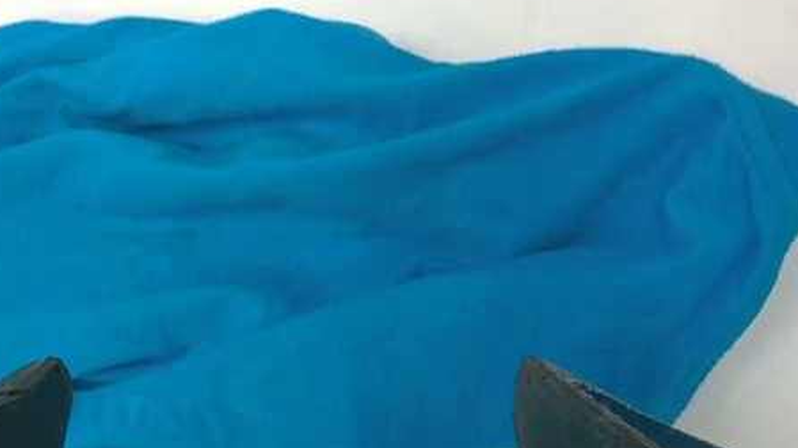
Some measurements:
Please say distance from gripper finger tip until the blue t-shirt at pixel (281, 217).
147 millimetres
